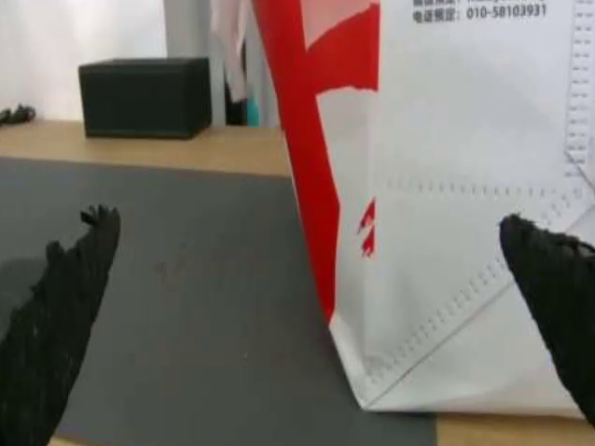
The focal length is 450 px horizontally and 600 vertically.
which farther the black box seen at 146,96 vs the spot at 320,364: the black box seen at 146,96
the spot at 74,436 range from camera: 10.4in
3D distance between the black box seen at 146,96 and the spot at 320,364: 22.6in
the spot at 10,229 depth estimate: 19.7in
the spot at 16,110 depth estimate: 36.6in
extra depth of the spot at 205,238 over the spot at 415,15: 10.4in
the spot at 141,109 z-depth: 30.6in
